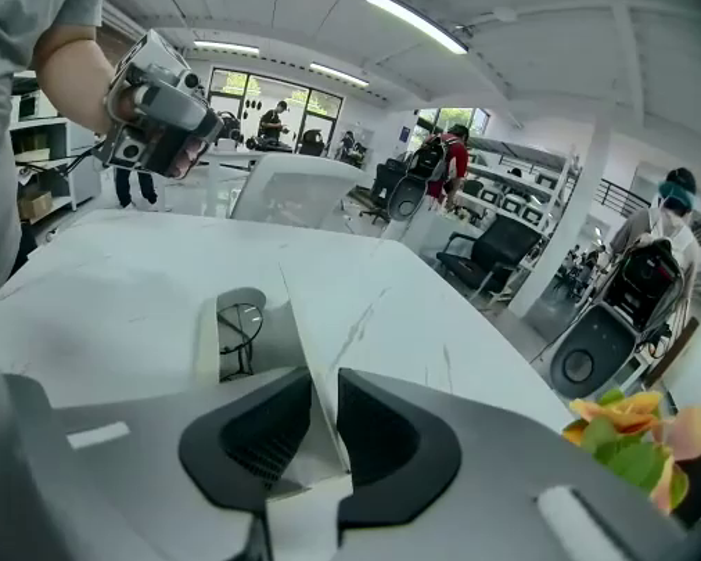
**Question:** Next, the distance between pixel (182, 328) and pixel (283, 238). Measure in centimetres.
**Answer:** 23.4

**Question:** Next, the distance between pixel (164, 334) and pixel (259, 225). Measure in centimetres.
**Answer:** 27.4

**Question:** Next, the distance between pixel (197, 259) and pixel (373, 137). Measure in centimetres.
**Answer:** 641.2

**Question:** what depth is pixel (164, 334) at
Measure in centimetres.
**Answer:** 13.9

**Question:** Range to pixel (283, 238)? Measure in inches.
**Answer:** 13.8

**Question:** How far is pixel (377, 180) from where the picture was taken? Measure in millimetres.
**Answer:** 3390

